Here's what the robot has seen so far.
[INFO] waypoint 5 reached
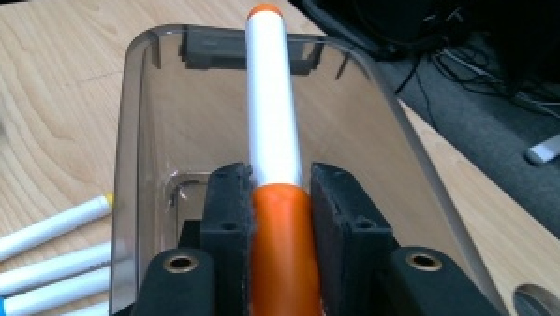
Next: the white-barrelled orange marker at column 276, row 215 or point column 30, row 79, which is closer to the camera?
The nearer one is the white-barrelled orange marker at column 276, row 215.

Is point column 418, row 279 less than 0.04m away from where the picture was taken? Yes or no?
No

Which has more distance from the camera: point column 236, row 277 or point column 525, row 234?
Point column 525, row 234, it's more distant.

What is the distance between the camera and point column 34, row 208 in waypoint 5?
About 0.287m from the camera.

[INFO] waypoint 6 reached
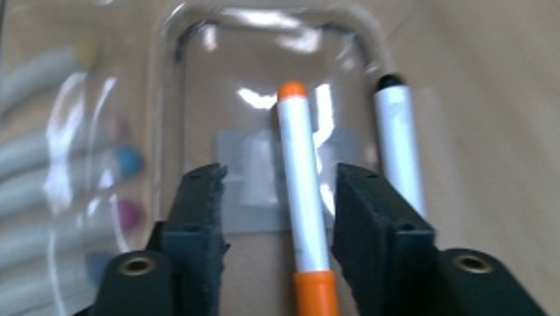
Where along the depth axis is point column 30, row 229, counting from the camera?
Approximately 0.162m.

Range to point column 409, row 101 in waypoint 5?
The camera is 1.608m from point column 409, row 101 in waypoint 5.

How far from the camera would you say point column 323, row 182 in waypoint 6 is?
Its depth is about 0.202m.

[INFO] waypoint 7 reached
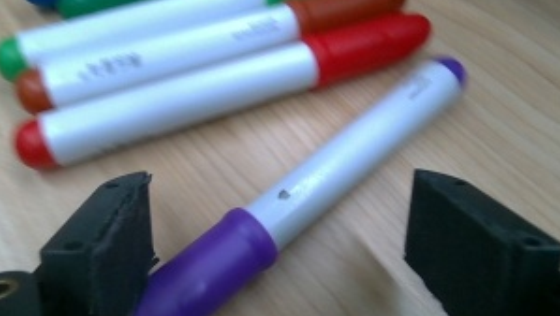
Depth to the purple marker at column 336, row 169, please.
0.115m from the camera.

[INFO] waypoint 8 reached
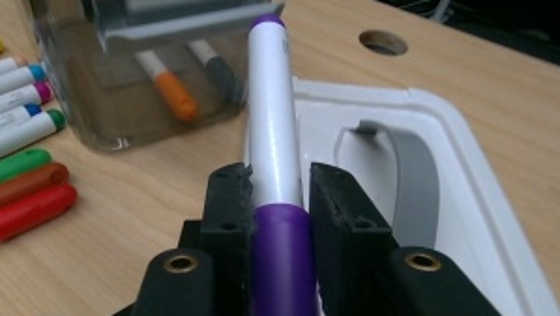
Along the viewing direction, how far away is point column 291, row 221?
Depth: 0.095m.

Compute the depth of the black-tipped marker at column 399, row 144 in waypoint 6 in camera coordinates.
Estimated at 0.199m.

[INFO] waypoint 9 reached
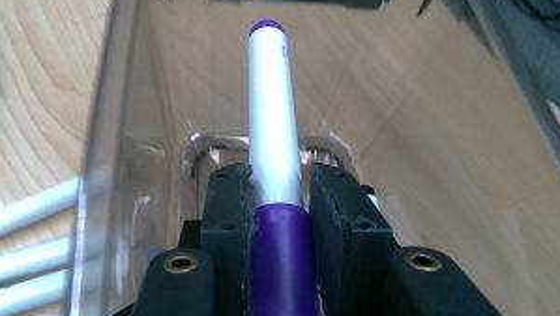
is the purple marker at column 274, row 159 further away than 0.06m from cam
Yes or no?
Yes

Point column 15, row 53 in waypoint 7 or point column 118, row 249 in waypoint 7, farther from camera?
Point column 15, row 53 in waypoint 7, by depth.

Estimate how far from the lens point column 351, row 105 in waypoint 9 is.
0.271m.

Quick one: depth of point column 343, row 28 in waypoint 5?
The depth is 1.694m.

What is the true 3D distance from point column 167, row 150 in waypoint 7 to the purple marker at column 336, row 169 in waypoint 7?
They're about 0.051m apart.

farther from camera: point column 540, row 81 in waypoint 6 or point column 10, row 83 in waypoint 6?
Point column 540, row 81 in waypoint 6, I'd say.

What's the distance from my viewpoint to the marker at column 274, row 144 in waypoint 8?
Roughly 0.124m.

